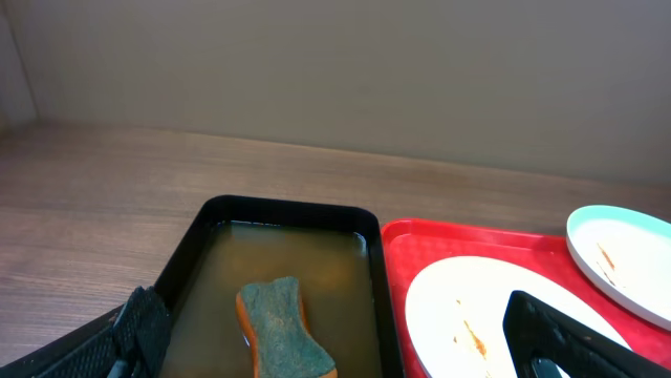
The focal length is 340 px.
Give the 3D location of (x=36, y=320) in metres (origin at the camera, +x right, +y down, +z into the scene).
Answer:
(-0.235, 0.102, 0.263)

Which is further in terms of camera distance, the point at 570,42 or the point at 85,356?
the point at 570,42

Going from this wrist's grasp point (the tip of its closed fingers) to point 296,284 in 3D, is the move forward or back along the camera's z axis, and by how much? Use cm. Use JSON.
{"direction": "forward", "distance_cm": 18.7}

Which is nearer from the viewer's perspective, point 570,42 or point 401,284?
point 401,284

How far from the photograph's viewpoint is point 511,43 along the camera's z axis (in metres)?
0.531

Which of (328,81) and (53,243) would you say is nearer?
(53,243)

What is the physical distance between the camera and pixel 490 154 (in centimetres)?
62.9

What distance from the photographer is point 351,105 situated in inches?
22.92

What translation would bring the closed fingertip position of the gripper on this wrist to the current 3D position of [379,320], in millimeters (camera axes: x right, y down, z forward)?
(37, 77, 194)

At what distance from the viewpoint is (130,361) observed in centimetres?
8.1

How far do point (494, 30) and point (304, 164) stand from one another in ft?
1.183

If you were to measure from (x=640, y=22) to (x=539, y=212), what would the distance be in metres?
0.332

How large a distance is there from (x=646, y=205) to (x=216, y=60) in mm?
752

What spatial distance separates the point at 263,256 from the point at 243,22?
1.218 ft

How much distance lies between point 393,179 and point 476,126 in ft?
0.632

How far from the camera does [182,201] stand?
42.6 cm

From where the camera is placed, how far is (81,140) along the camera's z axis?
1.771 feet

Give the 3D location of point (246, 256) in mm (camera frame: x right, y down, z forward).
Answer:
(-91, 67, 344)

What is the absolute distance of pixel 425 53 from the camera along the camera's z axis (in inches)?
21.23

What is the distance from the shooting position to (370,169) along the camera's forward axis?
1.847 feet

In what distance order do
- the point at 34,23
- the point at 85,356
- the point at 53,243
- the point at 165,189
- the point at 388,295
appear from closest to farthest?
1. the point at 85,356
2. the point at 388,295
3. the point at 53,243
4. the point at 165,189
5. the point at 34,23

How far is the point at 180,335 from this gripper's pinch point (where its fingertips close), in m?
0.218

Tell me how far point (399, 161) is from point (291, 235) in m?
0.296

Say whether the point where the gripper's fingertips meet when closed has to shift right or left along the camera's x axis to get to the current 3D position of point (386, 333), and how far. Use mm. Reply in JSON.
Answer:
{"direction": "right", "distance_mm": 40}

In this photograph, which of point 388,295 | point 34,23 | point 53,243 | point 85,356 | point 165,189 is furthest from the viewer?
point 34,23

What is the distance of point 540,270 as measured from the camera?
14.97 inches

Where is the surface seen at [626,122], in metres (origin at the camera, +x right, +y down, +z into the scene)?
(0.512, -0.120, 0.596)
